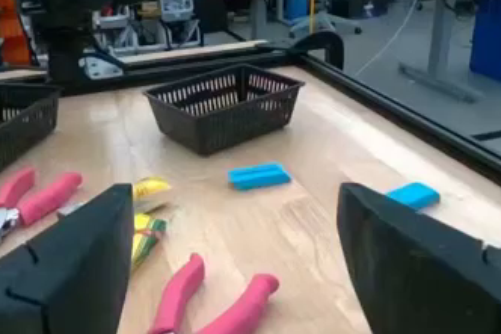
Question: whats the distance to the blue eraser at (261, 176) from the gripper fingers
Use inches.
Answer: 13.8in.

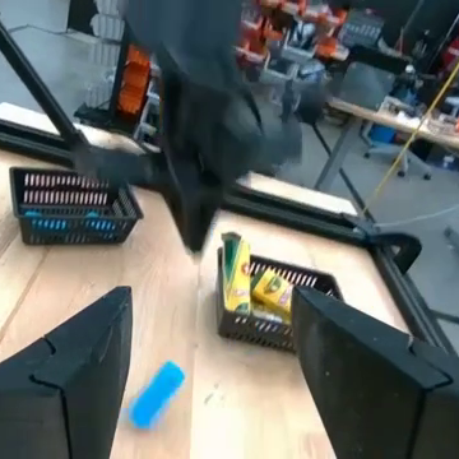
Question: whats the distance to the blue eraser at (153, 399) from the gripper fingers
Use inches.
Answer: 10.9in.

